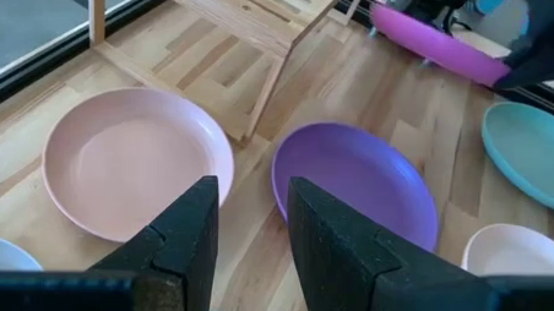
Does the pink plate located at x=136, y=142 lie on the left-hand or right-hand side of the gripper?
Left.
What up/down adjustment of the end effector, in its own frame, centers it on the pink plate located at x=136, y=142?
Down by 4.7 inches.
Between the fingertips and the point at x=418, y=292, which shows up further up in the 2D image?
The fingertips.
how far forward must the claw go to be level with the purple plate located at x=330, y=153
Roughly 14.5 inches.
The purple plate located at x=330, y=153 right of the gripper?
Yes.
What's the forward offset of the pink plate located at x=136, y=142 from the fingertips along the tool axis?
Roughly 13.0 inches.
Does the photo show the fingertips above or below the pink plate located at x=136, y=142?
Below.
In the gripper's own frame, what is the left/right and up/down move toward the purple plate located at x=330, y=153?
Right by 5.0 inches / down by 5.9 inches.
